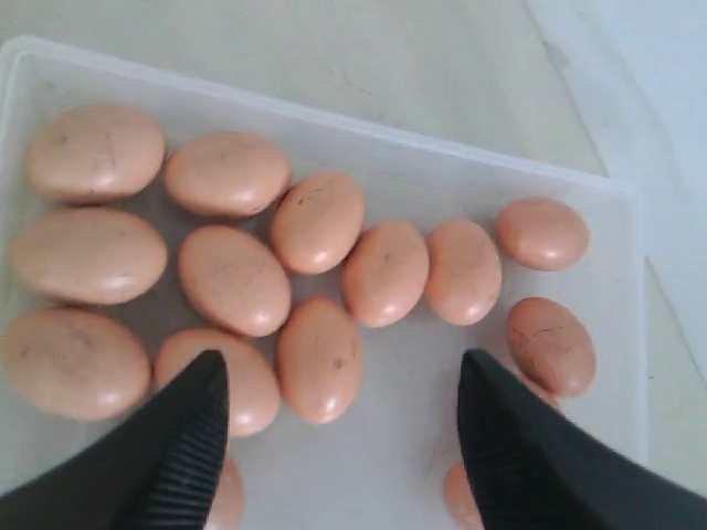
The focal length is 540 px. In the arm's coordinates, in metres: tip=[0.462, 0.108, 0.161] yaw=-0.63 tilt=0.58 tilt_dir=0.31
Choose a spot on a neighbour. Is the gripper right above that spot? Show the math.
Neighbour: at (249, 377)
Spot straight below the gripper: (246, 343)
Gap right in the image ≈ 0.000 m
Gap up in the image ≈ -0.014 m
Image right, in the arm's axes = (cos(yaw), sin(yaw)) = (cos(-0.63), sin(-0.63)) = (0.808, -0.589)
Image up, in the arm's axes = (-sin(yaw), cos(yaw)) = (0.589, 0.808)
Move = gap right · image right + gap up · image up = 0.000 · (0.808, -0.589) + (-0.014) · (0.589, 0.808) = (-0.008, -0.011) m
New position = tip + move = (0.462, 0.108) + (-0.008, -0.011) = (0.454, 0.097) m
Distance to move = √((-0.008)² + (-0.011)²) = 0.014 m
Lined up (within 0.02 m)? 0.014 < 0.02, so yes
